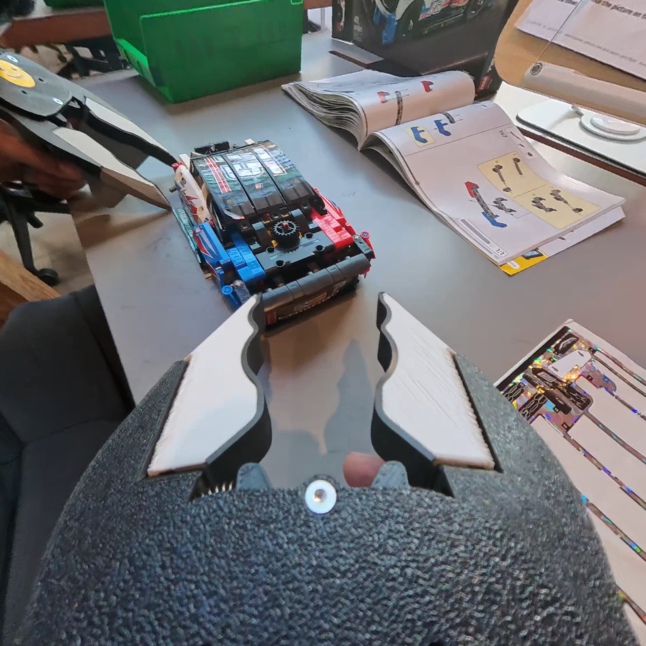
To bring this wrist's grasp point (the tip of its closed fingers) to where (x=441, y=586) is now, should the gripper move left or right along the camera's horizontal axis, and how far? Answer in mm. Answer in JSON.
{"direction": "right", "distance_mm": 18}

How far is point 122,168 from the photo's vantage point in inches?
10.59

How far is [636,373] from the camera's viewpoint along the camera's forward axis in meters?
0.200

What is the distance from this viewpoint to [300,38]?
0.503 m

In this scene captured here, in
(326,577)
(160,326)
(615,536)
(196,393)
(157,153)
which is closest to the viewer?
(326,577)

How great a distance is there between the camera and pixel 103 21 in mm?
507

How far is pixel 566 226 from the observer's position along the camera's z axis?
0.943 ft

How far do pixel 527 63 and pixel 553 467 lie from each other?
1.689ft

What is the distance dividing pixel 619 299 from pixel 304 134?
1.390ft

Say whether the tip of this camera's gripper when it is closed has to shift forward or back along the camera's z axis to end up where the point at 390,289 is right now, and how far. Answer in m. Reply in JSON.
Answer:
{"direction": "forward", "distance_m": 0.092}

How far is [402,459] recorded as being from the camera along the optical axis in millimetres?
68

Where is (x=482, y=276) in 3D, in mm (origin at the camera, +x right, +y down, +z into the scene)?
(150, -44, 254)

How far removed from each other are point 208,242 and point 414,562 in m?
0.219

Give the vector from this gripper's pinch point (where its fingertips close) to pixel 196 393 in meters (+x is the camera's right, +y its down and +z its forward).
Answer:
(-0.036, 0.034, -0.075)

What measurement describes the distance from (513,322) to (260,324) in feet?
0.702

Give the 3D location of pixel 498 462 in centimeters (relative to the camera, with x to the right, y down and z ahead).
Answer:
(4.0, 3.2, 6.2)

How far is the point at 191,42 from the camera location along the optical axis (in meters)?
0.419

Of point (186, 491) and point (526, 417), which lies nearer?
point (186, 491)

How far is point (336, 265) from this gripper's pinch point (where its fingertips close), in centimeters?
5.4

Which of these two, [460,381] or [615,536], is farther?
[615,536]

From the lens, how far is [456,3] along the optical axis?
0.437 meters

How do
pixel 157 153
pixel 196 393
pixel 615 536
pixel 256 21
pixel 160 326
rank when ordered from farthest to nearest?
pixel 256 21, pixel 157 153, pixel 160 326, pixel 615 536, pixel 196 393

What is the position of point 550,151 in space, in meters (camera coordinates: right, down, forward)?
(0.316, -0.238, 0.376)

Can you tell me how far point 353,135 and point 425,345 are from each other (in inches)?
16.56

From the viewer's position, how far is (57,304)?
1.167 ft

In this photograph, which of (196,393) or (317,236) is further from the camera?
(317,236)

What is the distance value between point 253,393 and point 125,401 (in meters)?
0.313
